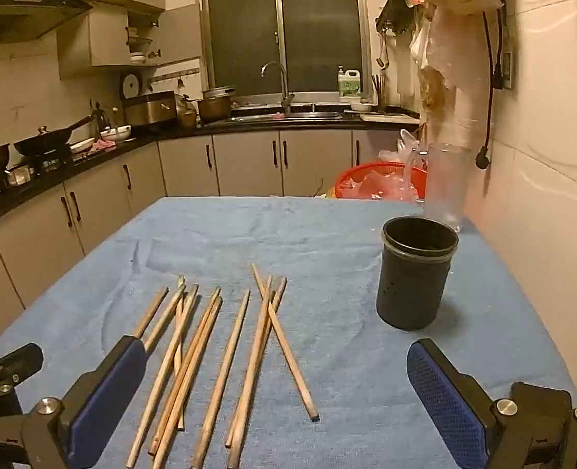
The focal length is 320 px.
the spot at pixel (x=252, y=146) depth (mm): 1589
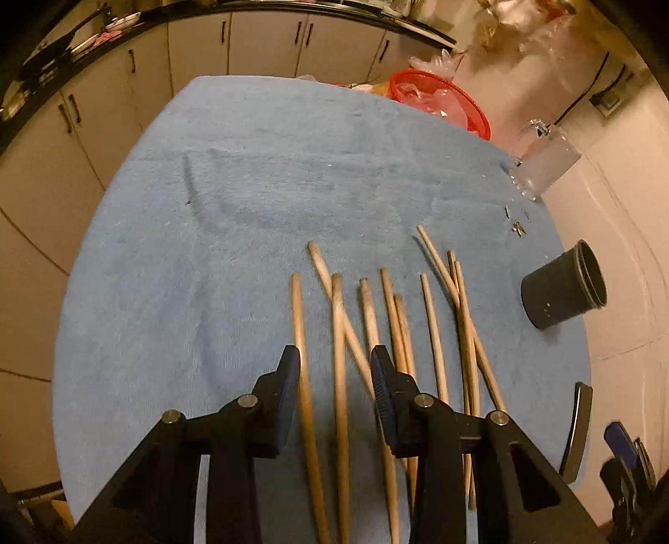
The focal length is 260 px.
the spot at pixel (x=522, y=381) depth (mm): 200
